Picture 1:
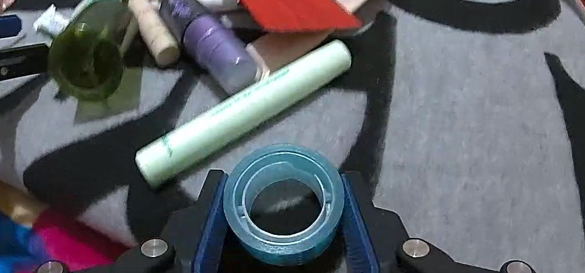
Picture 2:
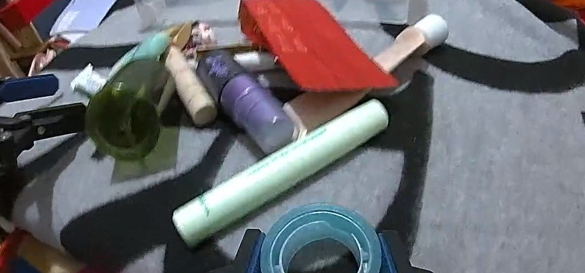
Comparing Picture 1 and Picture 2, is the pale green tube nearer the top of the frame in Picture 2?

no

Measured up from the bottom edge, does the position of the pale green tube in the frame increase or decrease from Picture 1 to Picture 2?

decrease

